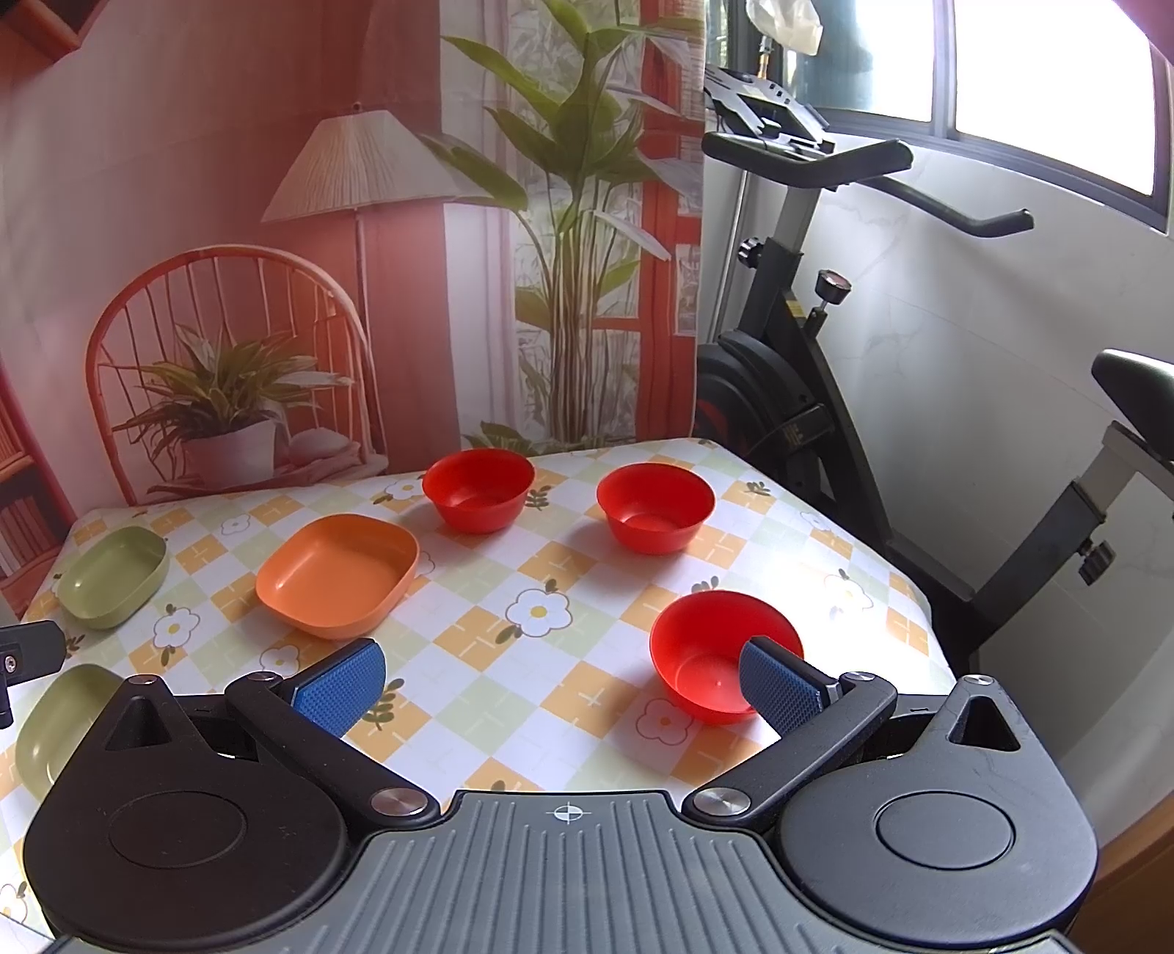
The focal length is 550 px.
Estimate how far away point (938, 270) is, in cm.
75.1
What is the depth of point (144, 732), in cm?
6.9
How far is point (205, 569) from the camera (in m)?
0.524
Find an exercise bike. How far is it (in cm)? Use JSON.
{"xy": [768, 392], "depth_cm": 87.5}
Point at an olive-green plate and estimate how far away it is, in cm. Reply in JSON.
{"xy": [119, 571], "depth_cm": 50.4}
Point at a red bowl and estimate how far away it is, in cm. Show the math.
Location: (654, 505)
Opposite edges: (602, 508), (712, 508)
Span in the image = 712 - 602 = 110 px
True span ≈ 11.4 cm
Distance from the camera = focal length * true span / span in the image = 550 * 11.4 / 110 = 57.0 cm
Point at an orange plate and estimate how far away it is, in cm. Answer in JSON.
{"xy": [340, 574], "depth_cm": 52.0}
